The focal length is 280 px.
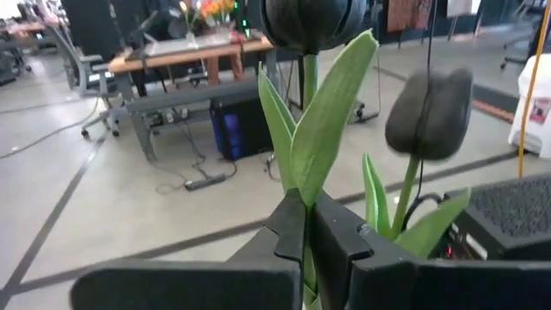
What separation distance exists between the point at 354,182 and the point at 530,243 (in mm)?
1274

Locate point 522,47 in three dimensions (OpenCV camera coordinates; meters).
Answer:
(3.527, -1.534, 3.966)

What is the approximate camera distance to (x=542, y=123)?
187.6cm

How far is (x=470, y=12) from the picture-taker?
478.9cm

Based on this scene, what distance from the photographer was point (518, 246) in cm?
71.2

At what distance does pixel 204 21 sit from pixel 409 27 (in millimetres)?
3929

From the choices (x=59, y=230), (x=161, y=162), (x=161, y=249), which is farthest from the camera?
(x=161, y=162)

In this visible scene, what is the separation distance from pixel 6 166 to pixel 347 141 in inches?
125.97

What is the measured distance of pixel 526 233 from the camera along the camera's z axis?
29.18 inches

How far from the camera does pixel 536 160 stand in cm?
194.1

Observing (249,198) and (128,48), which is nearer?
(249,198)

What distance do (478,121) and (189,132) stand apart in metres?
2.747

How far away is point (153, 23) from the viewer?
2735 millimetres

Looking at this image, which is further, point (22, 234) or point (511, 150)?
point (511, 150)

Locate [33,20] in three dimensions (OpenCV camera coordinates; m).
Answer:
(-3.905, -2.172, 4.603)

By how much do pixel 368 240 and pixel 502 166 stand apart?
2.456 metres

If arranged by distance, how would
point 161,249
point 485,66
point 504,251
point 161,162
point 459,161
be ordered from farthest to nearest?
point 485,66 → point 161,162 → point 459,161 → point 161,249 → point 504,251

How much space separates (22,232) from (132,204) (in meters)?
0.676

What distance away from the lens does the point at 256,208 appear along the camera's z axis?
71.66 inches

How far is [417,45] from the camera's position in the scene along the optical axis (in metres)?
5.105

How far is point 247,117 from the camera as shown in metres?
2.220

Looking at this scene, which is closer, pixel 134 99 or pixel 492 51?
pixel 134 99

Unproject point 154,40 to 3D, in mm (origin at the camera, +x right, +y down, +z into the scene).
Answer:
(-1130, -1074, 2664)
